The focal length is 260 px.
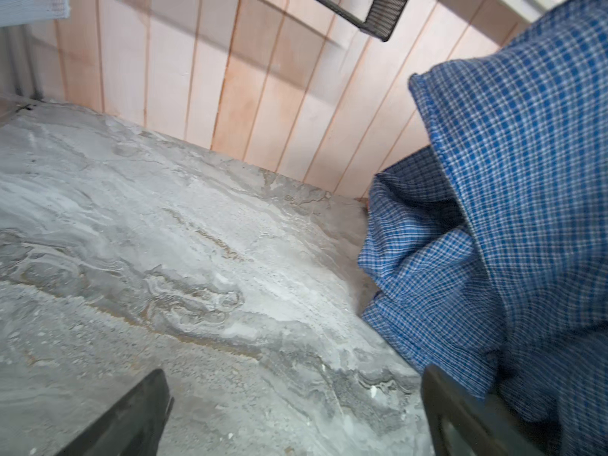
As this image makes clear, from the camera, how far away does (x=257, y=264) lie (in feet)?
1.07

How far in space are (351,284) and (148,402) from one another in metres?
0.32

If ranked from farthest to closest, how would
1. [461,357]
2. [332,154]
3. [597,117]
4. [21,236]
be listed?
1. [332,154]
2. [461,357]
3. [21,236]
4. [597,117]

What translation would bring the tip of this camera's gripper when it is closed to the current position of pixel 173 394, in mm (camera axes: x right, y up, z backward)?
(-101, -72, -107)

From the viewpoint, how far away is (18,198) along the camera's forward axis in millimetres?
256

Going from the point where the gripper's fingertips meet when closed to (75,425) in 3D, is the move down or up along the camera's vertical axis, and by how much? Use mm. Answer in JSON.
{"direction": "down", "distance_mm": 73}

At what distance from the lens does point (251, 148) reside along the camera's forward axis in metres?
0.50

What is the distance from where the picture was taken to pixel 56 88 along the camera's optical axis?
0.40m

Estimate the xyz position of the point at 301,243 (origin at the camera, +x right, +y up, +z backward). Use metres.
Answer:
(-0.005, -0.022, -0.388)

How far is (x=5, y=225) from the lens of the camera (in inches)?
9.18

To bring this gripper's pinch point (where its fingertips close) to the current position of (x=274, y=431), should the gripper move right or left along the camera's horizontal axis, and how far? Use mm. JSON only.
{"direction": "left", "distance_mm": 21}

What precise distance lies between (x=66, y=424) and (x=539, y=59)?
1.200 ft

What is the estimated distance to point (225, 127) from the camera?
0.47 m

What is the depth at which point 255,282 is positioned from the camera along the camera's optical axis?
1.004ft

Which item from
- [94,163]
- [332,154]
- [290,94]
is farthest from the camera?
[332,154]

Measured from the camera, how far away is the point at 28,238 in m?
0.23

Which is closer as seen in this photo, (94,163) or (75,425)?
(75,425)

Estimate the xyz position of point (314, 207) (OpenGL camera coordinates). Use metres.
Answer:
(0.017, 0.034, -0.472)

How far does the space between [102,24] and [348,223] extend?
0.47 m

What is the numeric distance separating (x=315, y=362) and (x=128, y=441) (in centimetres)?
22.4

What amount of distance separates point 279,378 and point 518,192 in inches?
9.42

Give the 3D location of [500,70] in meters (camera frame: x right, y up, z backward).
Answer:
(0.118, 0.089, -0.161)

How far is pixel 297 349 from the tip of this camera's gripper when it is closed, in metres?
0.19

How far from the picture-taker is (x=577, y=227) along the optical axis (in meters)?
0.18

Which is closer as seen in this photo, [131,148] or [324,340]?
[324,340]

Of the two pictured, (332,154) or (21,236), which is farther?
(332,154)

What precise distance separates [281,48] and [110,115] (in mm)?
302
